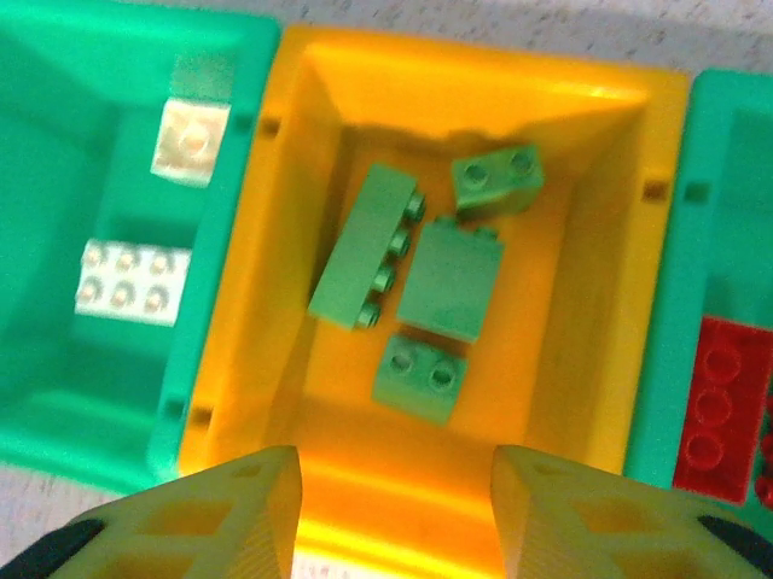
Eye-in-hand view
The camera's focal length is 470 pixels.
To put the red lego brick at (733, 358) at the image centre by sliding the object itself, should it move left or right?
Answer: left
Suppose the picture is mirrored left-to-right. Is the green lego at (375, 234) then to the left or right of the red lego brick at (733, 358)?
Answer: right
